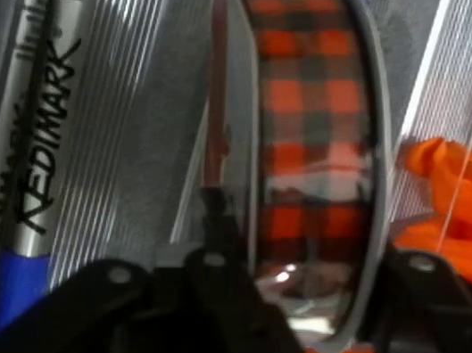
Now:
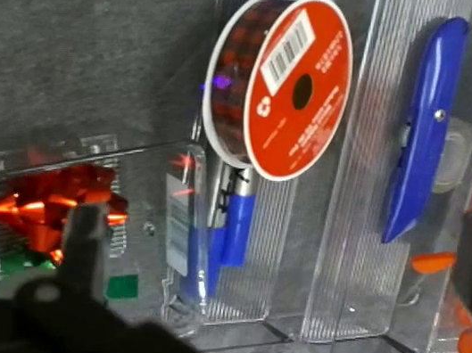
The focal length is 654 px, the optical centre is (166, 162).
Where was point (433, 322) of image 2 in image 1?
out of view
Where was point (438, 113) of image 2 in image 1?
hidden
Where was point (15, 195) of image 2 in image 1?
out of view
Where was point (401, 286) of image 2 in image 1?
out of view
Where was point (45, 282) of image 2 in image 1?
on the gripper
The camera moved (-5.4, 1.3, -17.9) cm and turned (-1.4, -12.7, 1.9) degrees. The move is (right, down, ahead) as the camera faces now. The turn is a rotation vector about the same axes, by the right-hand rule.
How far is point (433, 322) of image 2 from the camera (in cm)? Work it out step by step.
Same point in image 1: out of view, so can't triangulate
Depth by eye ≈ 47.6 cm
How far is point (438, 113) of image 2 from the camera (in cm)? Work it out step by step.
Same point in image 1: hidden, so can't triangulate
Depth by eye ≈ 43.8 cm
